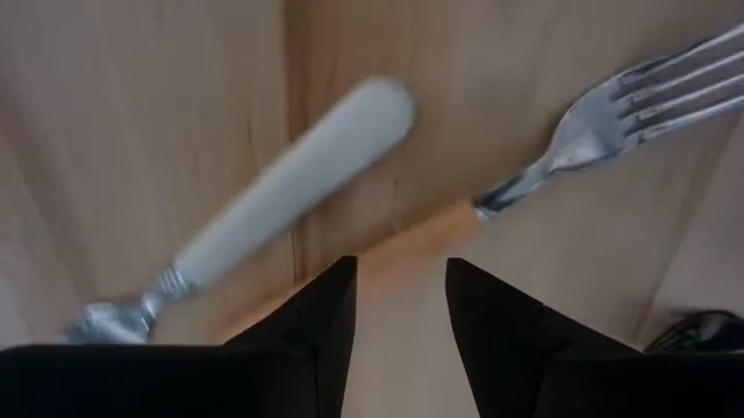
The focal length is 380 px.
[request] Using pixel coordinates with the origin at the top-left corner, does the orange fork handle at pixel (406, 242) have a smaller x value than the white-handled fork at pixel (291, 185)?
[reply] No.
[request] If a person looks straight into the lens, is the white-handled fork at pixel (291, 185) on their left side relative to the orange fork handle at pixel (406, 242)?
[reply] No.
